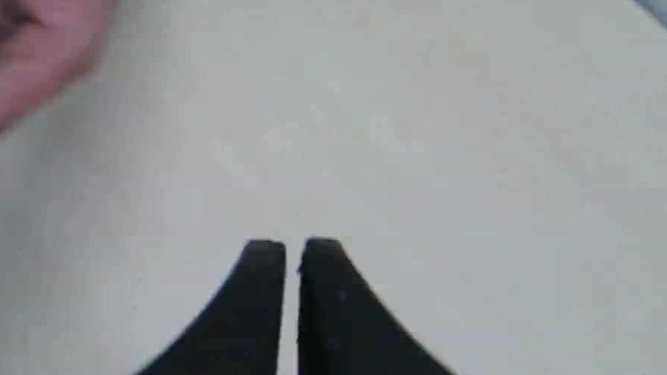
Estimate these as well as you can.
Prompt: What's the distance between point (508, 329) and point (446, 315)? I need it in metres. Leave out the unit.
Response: 0.036

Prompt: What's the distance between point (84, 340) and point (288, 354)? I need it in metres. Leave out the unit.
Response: 0.254

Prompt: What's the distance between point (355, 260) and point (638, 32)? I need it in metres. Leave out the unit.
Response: 0.273

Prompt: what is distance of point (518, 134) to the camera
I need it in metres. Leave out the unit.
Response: 0.435

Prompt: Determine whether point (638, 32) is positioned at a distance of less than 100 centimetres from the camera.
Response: yes

